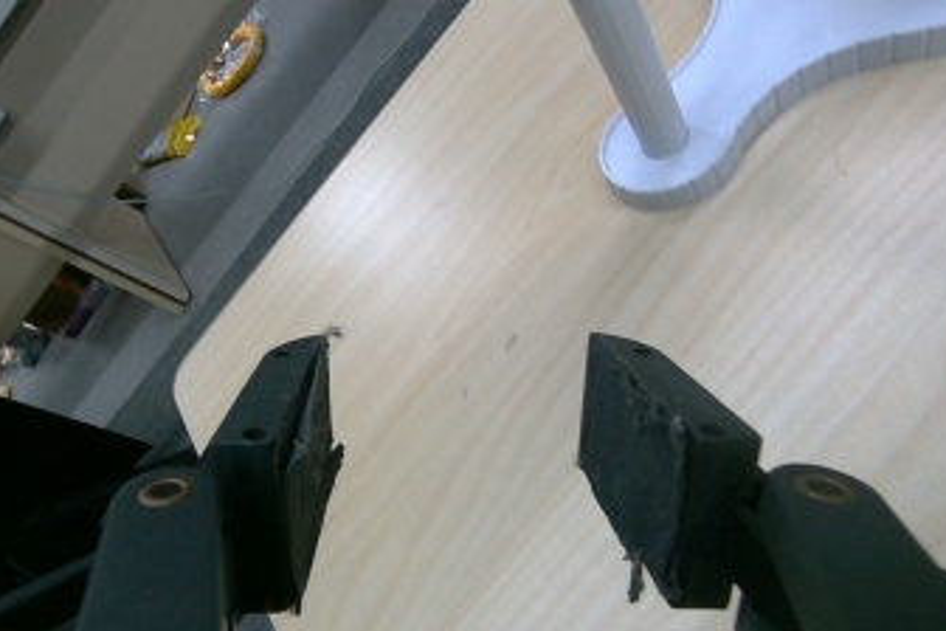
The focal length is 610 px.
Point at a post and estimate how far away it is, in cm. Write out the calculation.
Position in the image: (634, 69)
Edge pixels: (612, 82), (660, 59)
Size in pixels = sqrt((660 - 612)^2 + (82 - 59)^2) = 53 px
Physical size ≈ 1.9 cm
Distance = focal length * physical size / size in pixels = 610 * 1.9 / 53 = 21.9 cm
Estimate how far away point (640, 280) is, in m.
0.274
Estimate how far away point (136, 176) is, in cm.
249.2
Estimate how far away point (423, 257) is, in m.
0.359
